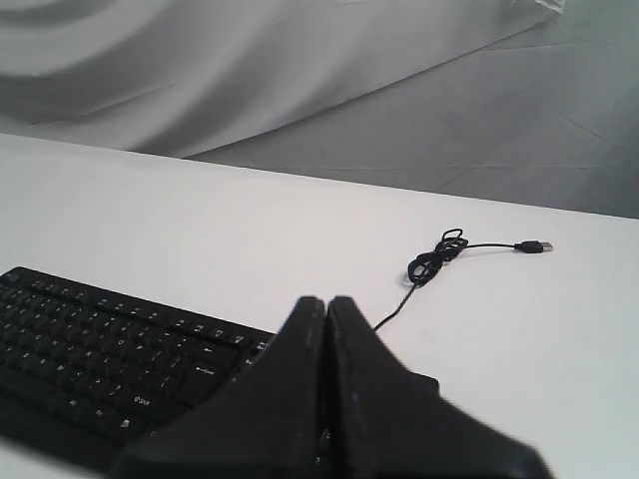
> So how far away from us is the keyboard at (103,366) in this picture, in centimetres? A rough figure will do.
37
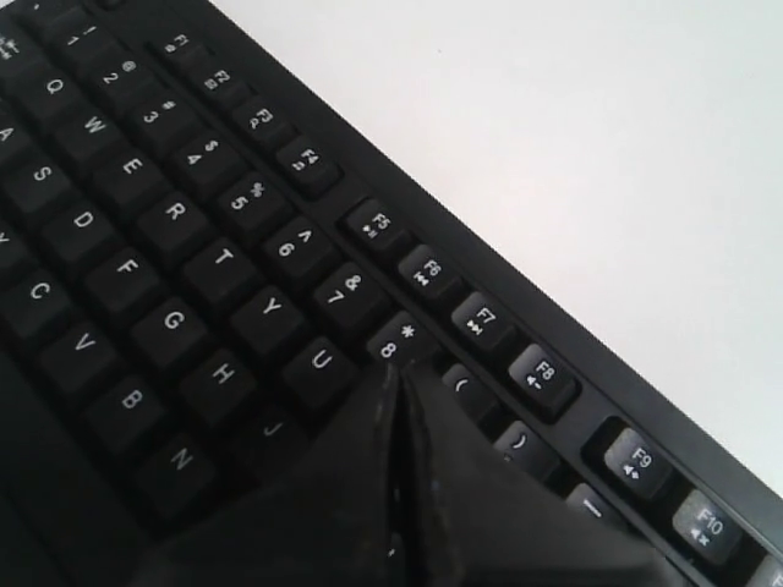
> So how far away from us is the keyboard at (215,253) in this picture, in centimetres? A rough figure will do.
16
